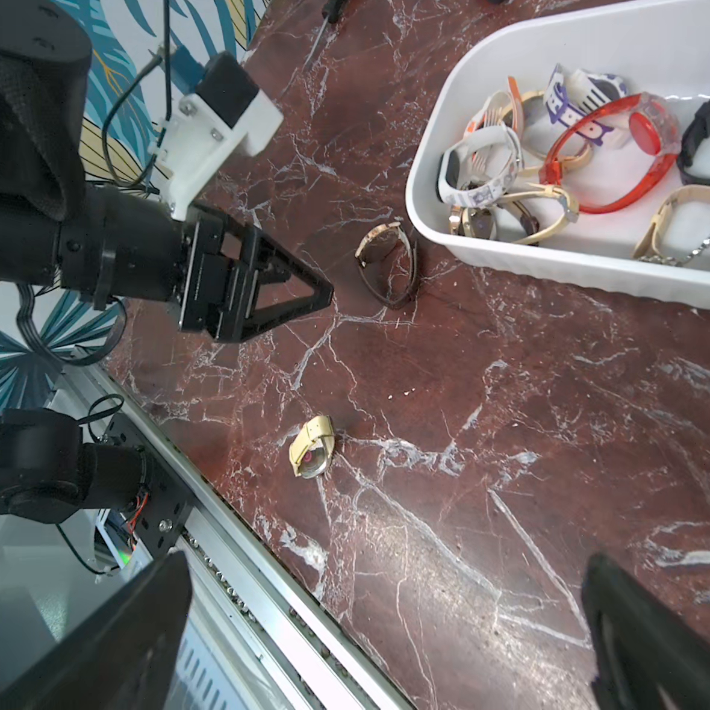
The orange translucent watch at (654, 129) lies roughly 28.9 centimetres from the fingertips.
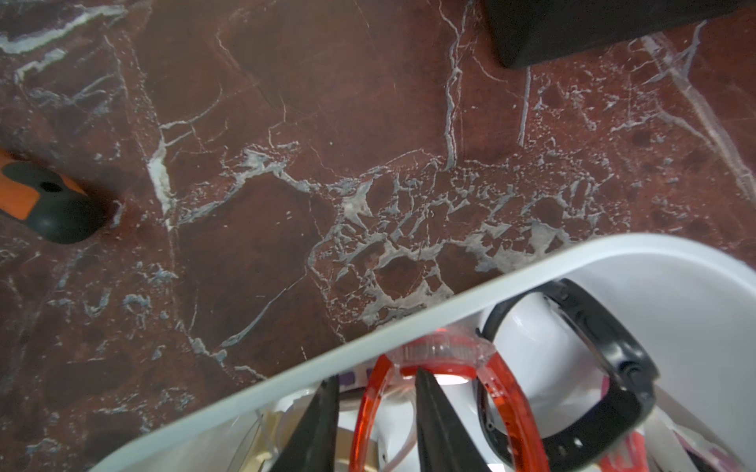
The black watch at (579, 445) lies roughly 9.8 centimetres from the fingertips.
